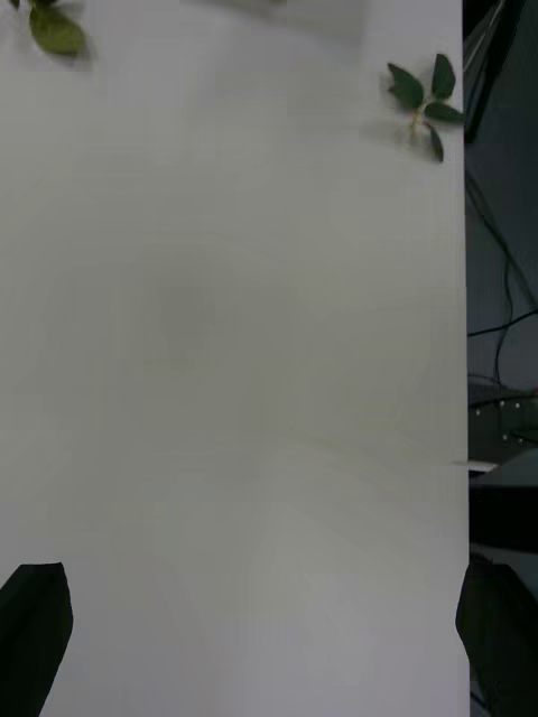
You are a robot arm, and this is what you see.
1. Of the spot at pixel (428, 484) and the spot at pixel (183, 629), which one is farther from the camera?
the spot at pixel (428, 484)
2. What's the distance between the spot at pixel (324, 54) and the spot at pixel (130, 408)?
42.8 centimetres
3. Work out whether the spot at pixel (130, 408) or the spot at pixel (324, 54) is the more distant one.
the spot at pixel (324, 54)
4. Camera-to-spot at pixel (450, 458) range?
36.1 centimetres
